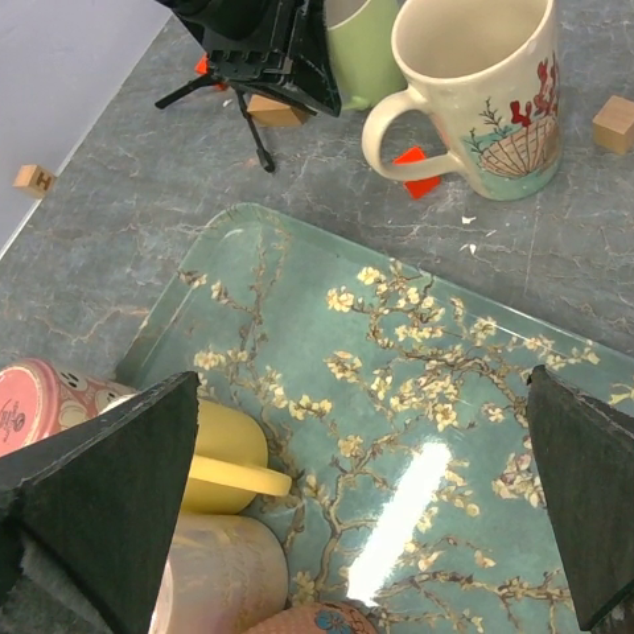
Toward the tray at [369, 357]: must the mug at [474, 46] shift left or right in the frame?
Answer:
Left.
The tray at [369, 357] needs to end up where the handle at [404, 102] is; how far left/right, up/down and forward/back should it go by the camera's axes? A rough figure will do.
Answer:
Right 21 millimeters, up 154 millimeters and back 84 millimeters.
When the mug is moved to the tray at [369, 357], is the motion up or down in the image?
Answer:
Down.
